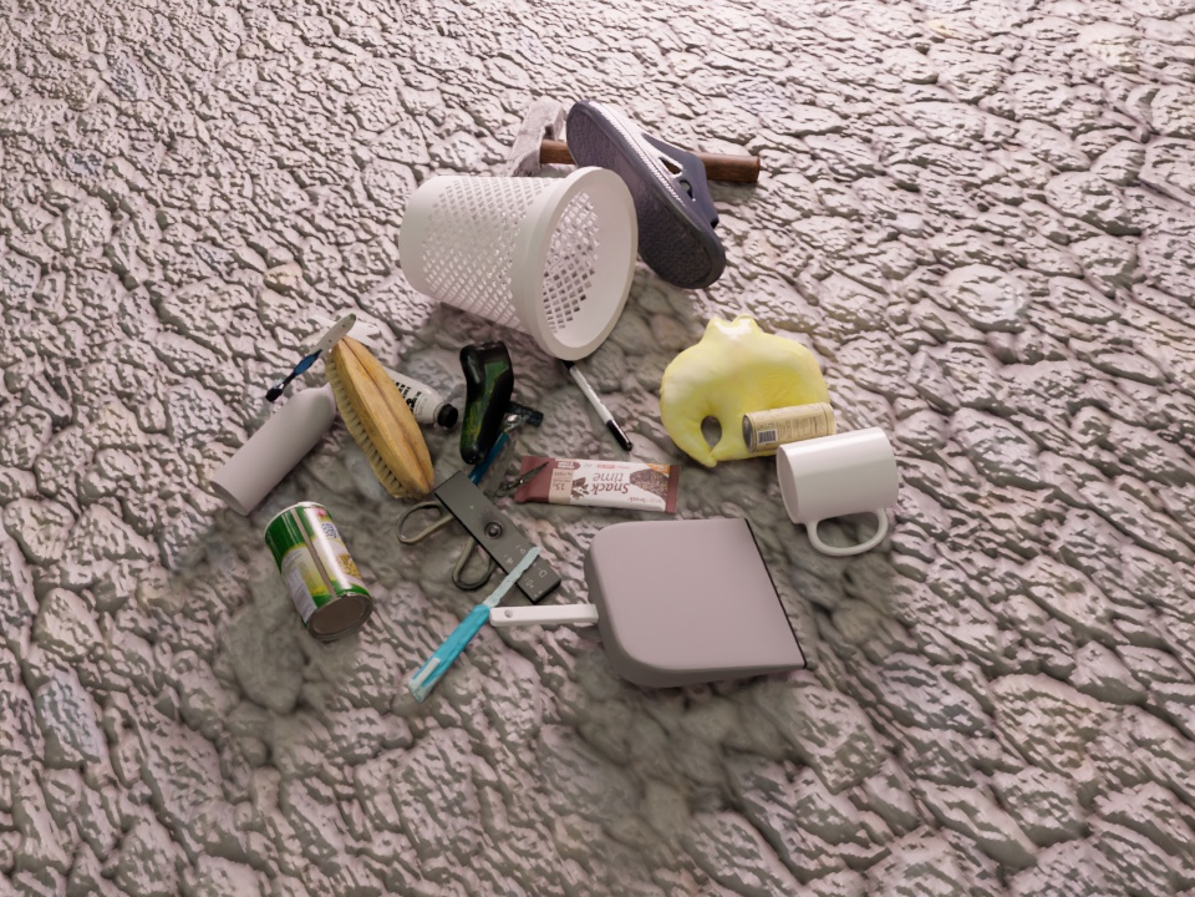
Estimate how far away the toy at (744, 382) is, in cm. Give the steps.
Edges: (686, 454), (798, 342)
Physical span across the line of sight ≈ 15.7 cm
Span in pixels = sqrt((798 - 686)^2 + (454 - 342)^2) = 158 px
Focal length ≈ 1140 px
Depth = focal length * physical span / span in pixels = 1140 * 15.7 / 158 = 113.3 cm
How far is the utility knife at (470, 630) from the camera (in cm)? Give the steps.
Edges: (535, 546), (412, 697)
Physical span across the line of sight ≈ 17.7 cm
Span in pixels = sqrt((535 - 412)^2 + (697 - 546)^2) = 195 px
Depth = focal length * physical span / span in pixels = 1140 * 17.7 / 195 = 103.5 cm
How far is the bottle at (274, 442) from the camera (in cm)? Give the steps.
Edges: (331, 391), (223, 501)
Physical span across the line of sight ≈ 16.1 cm
Span in pixels = sqrt((331 - 223)^2 + (501 - 391)^2) = 154 px
Depth = focal length * physical span / span in pixels = 1140 * 16.1 / 154 = 119.2 cm
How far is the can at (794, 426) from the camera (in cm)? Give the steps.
Edges: (742, 435), (835, 421)
Physical span across the line of sight ≈ 8.9 cm
Span in pixels = sqrt((835 - 742)^2 + (435 - 421)^2) = 94 px
Depth = focal length * physical span / span in pixels = 1140 * 8.9 / 94 = 107.9 cm
